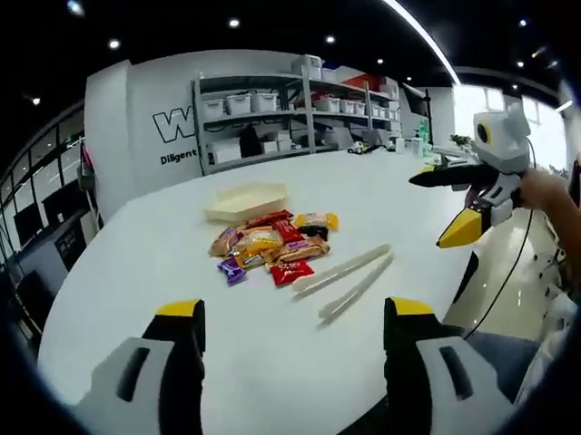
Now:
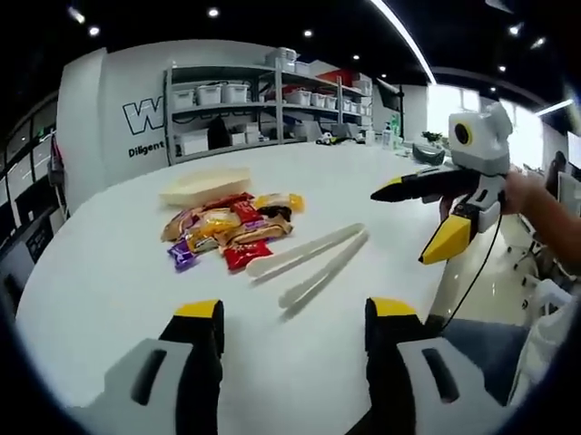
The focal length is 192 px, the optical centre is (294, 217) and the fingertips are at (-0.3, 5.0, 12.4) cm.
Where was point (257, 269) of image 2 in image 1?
[300, 285]
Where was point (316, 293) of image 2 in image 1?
[349, 306]
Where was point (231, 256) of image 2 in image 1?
[277, 273]
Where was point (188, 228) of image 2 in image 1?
[234, 245]
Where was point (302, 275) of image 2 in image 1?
[337, 291]
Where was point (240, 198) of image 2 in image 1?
[280, 217]
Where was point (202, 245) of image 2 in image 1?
[250, 262]
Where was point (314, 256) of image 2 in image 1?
[348, 274]
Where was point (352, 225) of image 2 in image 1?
[381, 245]
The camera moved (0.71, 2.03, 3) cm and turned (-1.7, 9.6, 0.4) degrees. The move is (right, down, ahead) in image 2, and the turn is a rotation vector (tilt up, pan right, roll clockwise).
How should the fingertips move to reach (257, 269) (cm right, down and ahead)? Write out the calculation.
Match in image 1: (300, 285)
Lens distortion: too large to triangulate
Estimated depth ≈ 16.0 cm
Right of the camera ≈ -3.2 cm
Down from the camera ≈ 4.5 cm
From the fingertips = (right, down, depth) - fingertips = (-3.2, 4.5, 16.0) - (-0.3, 5.0, 12.4) = (-2.9, -0.5, 3.6) cm
Between the fingers? no
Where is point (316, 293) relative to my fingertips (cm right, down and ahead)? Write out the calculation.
Match in image 1: (349, 306)
Lens distortion: too large to triangulate
Estimated depth ≈ 14.5 cm
Right of the camera ≈ 1.7 cm
Down from the camera ≈ 6.1 cm
From the fingertips = (right, down, depth) - fingertips = (1.7, 6.1, 14.5) - (-0.3, 5.0, 12.4) = (2.0, 1.1, 2.1) cm
Between the fingers? no
